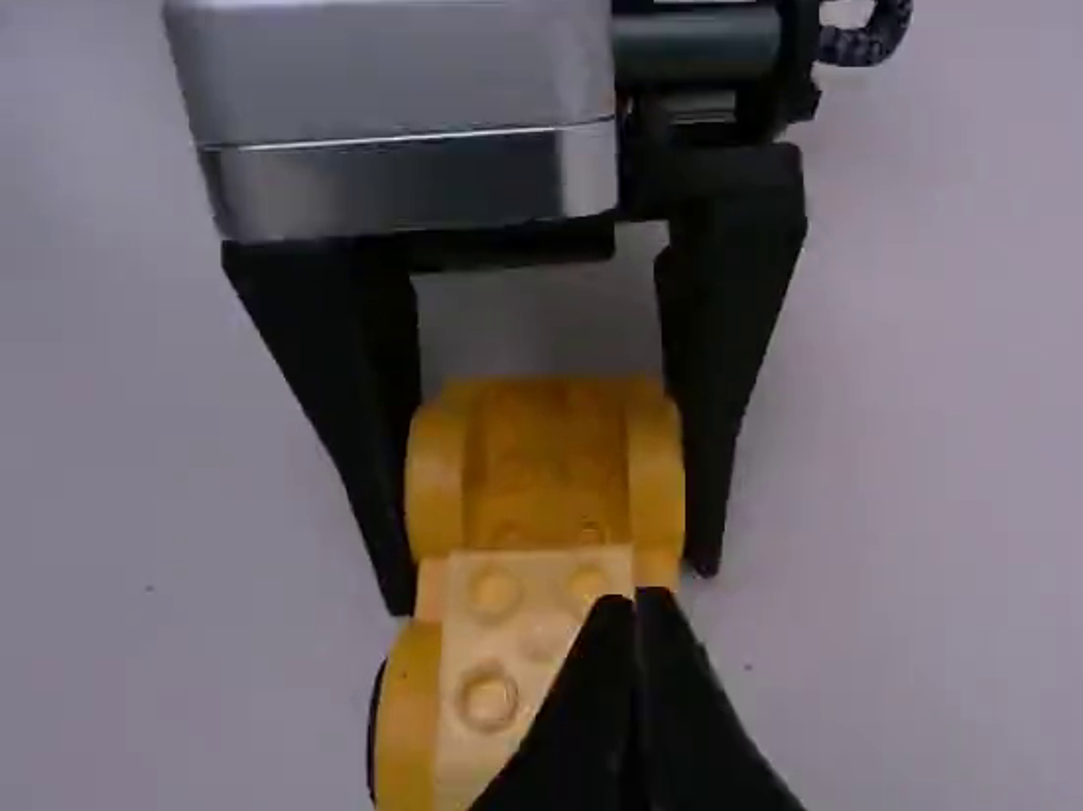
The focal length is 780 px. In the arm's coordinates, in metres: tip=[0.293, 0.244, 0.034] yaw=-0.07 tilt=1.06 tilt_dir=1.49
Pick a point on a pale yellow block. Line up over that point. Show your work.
Pale yellow block: at (495, 660)
Going straight down, the gripper lands at: (634, 734)
Gap right in the picture ≈ -0.024 m
Gap up in the picture ≈ 0.007 m
Picture right, in the arm's axes = (cos(yaw), sin(yaw)) = (cos(-0.07), sin(-0.07)) = (0.998, -0.070)
Picture up, in the arm's axes = (-sin(yaw), cos(yaw)) = (0.070, 0.998)
Move = gap right · picture right + gap up · picture up = -0.024 · (0.998, -0.070) + 0.007 · (0.070, 0.998) = (-0.023, 0.009) m
Goal = tip + move = (0.293, 0.244) + (-0.023, 0.009) = (0.270, 0.253) m
Length of the move = √((-0.023)² + 0.009²) = 0.025 m
Lined up to begin with (within 0.02 m)? 0.025 ≥ 0.02, so no
